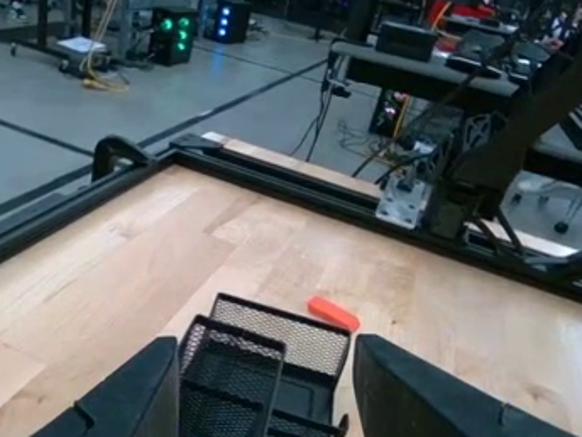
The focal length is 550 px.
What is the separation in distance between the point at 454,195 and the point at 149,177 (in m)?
0.373

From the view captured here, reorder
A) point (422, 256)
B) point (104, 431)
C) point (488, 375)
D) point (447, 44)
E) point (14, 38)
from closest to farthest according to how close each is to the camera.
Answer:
point (104, 431) → point (488, 375) → point (422, 256) → point (447, 44) → point (14, 38)

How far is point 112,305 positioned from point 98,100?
3.407 metres

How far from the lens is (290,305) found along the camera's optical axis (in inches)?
20.08

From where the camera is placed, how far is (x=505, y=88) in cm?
110.2

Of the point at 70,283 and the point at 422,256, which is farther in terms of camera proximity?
the point at 422,256

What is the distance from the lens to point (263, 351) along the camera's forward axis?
0.295 m

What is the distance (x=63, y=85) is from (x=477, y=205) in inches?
141.19

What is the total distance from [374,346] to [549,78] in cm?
49.6

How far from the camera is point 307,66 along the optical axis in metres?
5.418

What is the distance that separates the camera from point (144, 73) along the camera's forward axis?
4390 mm

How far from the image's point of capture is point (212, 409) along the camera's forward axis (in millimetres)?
313

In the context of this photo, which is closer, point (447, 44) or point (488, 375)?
point (488, 375)

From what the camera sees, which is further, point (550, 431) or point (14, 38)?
point (14, 38)

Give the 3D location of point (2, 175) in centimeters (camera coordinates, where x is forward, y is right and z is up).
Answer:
(236.2, -131.5, 20.1)

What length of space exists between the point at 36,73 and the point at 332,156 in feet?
7.148

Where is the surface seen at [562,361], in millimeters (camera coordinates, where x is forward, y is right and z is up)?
(545, 255, -137)

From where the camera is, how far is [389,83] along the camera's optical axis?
1.164m

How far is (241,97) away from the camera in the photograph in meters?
4.421

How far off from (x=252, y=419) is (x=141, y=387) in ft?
0.786

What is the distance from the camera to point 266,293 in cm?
51.7

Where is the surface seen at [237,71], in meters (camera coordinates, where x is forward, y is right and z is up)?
(5.136, -0.508, 1.344)

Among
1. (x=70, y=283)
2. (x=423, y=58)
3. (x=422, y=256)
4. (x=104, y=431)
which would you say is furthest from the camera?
(x=423, y=58)
